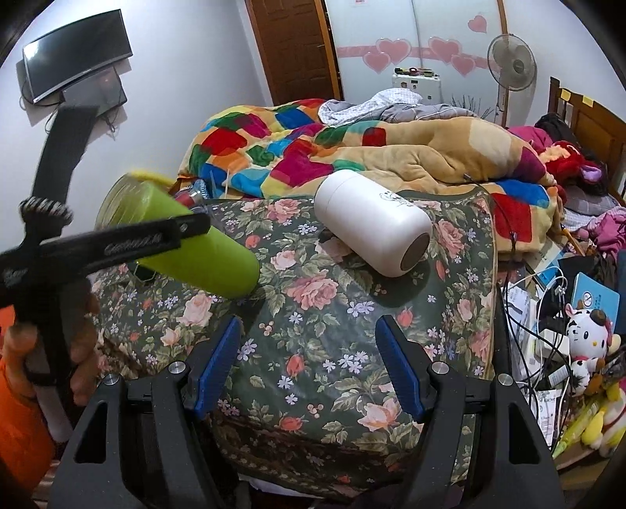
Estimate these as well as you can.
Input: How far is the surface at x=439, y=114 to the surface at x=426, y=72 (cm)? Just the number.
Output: 118.6
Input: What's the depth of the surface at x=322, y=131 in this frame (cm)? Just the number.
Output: 79.1
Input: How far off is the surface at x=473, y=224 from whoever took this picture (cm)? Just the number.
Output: 33.7
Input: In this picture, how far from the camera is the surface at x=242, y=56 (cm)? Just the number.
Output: 190.7
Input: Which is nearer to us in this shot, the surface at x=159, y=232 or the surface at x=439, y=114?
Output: surface at x=159, y=232
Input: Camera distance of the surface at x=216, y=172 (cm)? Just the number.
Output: 70.8
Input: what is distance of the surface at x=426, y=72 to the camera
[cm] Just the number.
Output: 119.4
